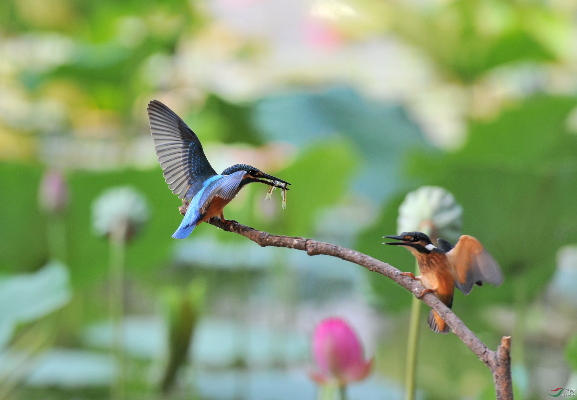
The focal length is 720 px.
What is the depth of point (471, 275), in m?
0.864
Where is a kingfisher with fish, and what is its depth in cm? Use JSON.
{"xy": [198, 171], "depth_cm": 89.5}
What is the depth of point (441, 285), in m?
0.862
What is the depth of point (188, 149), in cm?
90.0
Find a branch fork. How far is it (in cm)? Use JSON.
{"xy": [405, 281], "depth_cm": 79.4}
